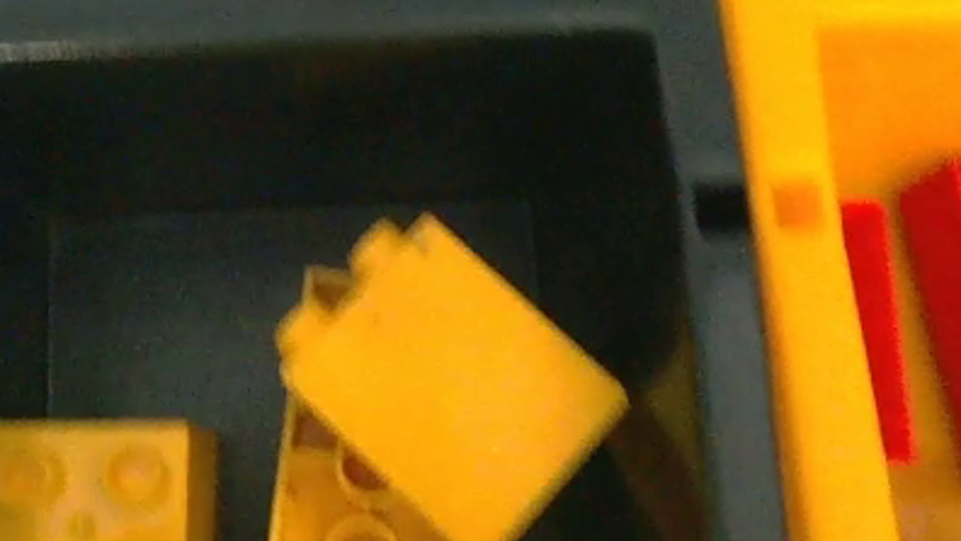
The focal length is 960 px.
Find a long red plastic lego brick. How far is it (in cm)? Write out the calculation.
Location: (867, 234)
Opposite edges: (860, 199), (898, 461)
Size in the image = sqrt((898 - 860)**2 + (461 - 199)**2) = 265 px
True size ~ 4.7 cm
Depth = focal length * true size / size in the image = 960 * 4.7 / 265 = 17.0 cm
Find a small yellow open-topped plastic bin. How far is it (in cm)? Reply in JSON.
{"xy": [882, 69], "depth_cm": 13.9}
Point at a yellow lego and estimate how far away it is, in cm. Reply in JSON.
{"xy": [105, 500], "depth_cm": 14.5}
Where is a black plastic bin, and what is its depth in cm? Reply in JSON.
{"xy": [57, 204], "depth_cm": 18.0}
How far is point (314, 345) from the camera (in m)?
0.14
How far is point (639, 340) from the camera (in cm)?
13.5
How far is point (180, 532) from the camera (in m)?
0.14
